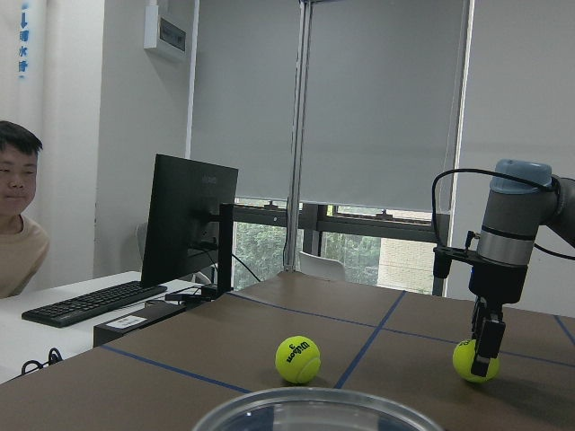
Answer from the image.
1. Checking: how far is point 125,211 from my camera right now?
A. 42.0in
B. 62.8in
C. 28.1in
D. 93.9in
D
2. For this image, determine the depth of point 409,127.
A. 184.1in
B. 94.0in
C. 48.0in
B
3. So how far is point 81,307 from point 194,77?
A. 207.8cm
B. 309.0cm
A
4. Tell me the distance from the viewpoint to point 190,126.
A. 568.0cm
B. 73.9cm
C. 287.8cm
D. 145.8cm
C
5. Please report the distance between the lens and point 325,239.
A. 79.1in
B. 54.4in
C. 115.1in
C
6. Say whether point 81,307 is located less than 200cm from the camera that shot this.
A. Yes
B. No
A
